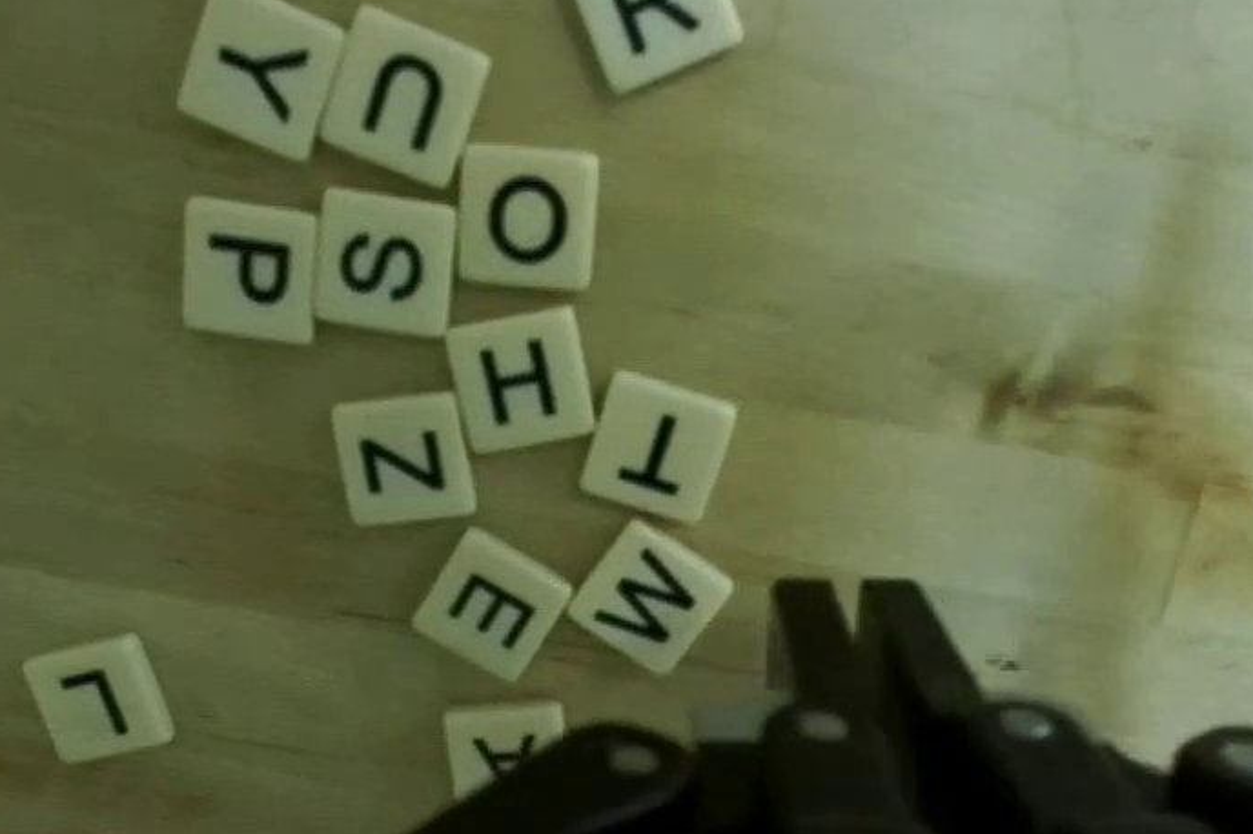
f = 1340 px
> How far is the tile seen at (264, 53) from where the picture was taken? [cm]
about 17.9 cm
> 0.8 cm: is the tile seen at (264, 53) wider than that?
yes
